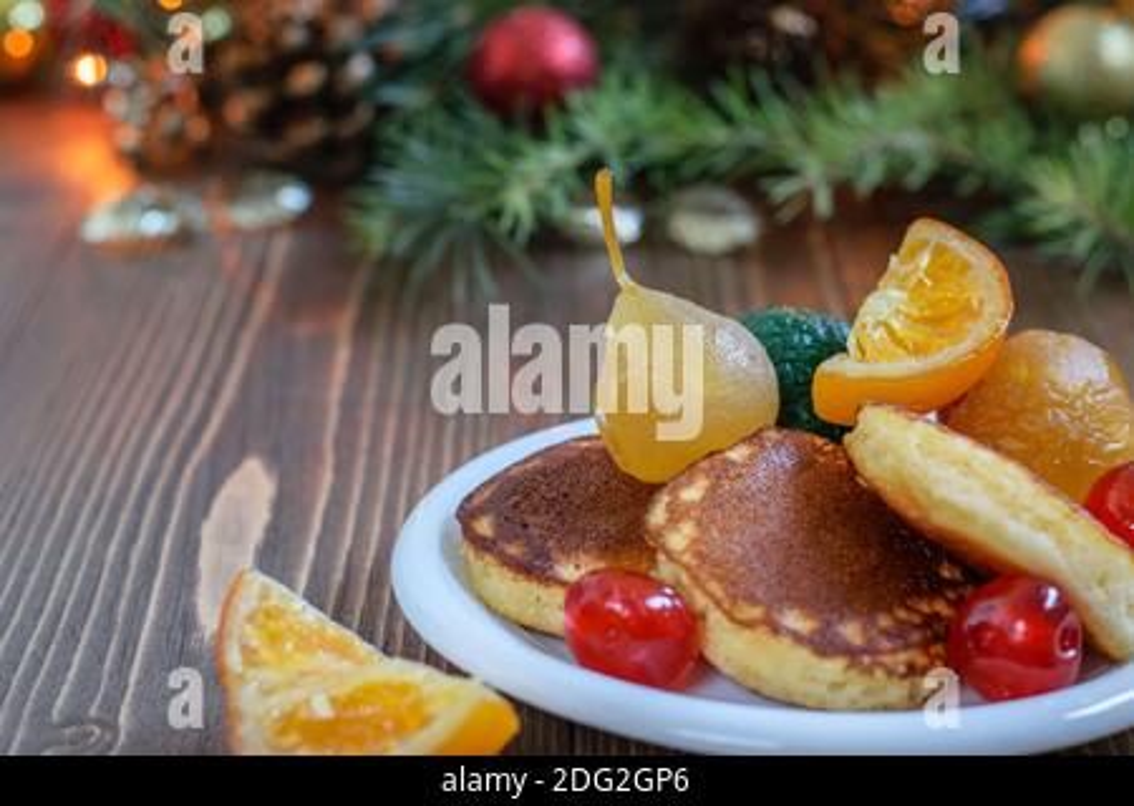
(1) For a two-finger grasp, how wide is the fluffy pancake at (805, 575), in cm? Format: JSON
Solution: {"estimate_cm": 6.2}
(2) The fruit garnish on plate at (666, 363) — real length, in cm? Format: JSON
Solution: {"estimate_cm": 6.3}
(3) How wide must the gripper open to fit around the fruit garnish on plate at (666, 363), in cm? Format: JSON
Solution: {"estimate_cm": 3.7}
